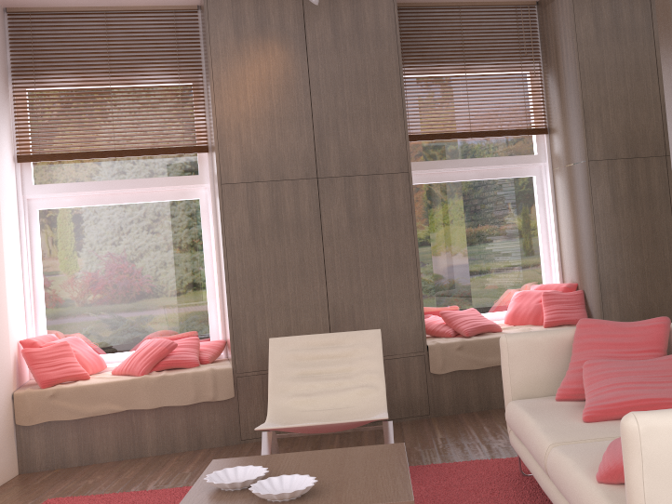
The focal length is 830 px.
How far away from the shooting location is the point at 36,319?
20.4ft

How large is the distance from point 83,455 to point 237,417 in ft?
3.36

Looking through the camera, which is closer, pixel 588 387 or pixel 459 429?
pixel 588 387

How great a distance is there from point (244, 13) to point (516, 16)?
2.42 meters

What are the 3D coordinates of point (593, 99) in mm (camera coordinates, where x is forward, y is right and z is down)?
(6309, 2010, -1188)

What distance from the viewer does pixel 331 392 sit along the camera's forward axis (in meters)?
4.95

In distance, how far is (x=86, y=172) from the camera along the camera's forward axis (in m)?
6.27

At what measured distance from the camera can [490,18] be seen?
6.79 m

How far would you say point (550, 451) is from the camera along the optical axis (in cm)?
320

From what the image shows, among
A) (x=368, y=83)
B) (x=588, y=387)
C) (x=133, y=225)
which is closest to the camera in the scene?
(x=588, y=387)

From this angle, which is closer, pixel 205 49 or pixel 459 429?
pixel 459 429

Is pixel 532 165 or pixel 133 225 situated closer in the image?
pixel 133 225

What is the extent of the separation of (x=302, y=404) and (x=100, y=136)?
8.81ft

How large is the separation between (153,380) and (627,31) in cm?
446

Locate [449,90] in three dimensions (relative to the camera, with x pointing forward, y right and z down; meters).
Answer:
(6.71, 0.93, -1.33)

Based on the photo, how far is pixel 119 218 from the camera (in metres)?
6.36

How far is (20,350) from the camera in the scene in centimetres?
588

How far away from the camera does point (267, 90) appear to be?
5857mm

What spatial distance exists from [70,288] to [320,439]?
2213mm

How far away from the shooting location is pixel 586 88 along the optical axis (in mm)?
6300

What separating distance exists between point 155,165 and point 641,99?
3.84 m

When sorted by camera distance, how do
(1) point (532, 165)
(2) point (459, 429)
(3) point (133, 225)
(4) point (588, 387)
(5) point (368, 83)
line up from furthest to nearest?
(1) point (532, 165) → (3) point (133, 225) → (5) point (368, 83) → (2) point (459, 429) → (4) point (588, 387)

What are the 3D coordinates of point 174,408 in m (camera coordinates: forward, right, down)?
(5.71, -1.09, 1.06)
